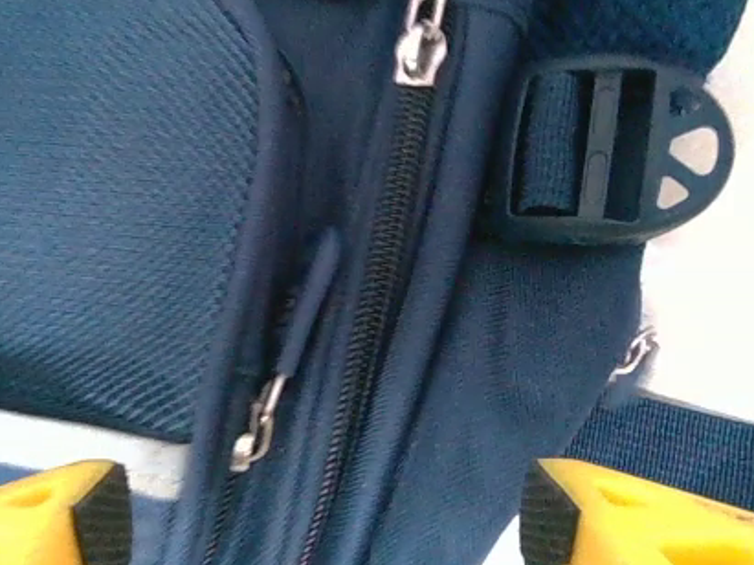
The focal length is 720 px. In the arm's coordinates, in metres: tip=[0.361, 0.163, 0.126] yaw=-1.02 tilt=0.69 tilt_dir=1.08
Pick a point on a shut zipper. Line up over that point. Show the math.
Shut zipper: at (369, 309)
Spot straight below the gripper: (426, 438)
Offset right in the picture ≈ -0.009 m
Offset up in the picture ≈ 0.024 m
Picture right, in the arm's axes = (cos(yaw), sin(yaw)) = (cos(-1.02), sin(-1.02)) = (0.523, -0.852)
Picture up, in the arm's axes = (-sin(yaw), cos(yaw)) = (0.852, 0.523)
Move = offset right × picture right + offset up × picture up = -0.009 × (0.523, -0.852) + 0.024 × (0.852, 0.523) = (0.016, 0.020) m
New position = tip + move = (0.361, 0.163) + (0.016, 0.020) = (0.377, 0.183) m
Distance to move = √(0.016² + 0.020²) = 0.026 m
Lined up before moving (within 0.02 m)? 0.026 ≥ 0.02, so no
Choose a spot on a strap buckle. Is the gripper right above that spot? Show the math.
Strap buckle: at (608, 153)
Spot straight below the gripper: (426, 438)
Offset right in the picture ≈ 0.036 m
Offset up in the picture ≈ 0.051 m
Picture right, in the arm's axes = (cos(yaw), sin(yaw)) = (cos(-1.02), sin(-1.02)) = (0.523, -0.852)
Picture up, in the arm's axes = (-sin(yaw), cos(yaw)) = (0.852, 0.523)
Move = offset right × picture right + offset up × picture up = 0.036 × (0.523, -0.852) + 0.051 × (0.852, 0.523) = (0.062, -0.004) m
New position = tip + move = (0.361, 0.163) + (0.062, -0.004) = (0.423, 0.159) m
Distance to move = √(0.062² + (-0.004)²) = 0.062 m
Lined up (within 0.02 m)? 0.062 ≥ 0.02, so no
